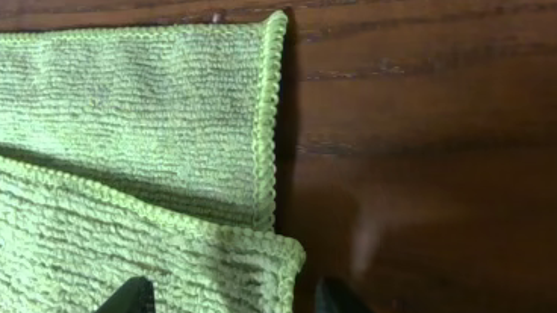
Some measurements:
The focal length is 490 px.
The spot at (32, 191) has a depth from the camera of 13.2 cm.
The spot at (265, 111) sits 11.1 cm from the camera.
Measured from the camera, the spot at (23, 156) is 13.7 cm away.
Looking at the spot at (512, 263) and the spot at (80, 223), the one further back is the spot at (80, 223).
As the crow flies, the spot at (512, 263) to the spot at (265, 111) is 5.7 cm.
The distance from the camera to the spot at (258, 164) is 11.0 cm.
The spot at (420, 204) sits 10.5 cm from the camera.
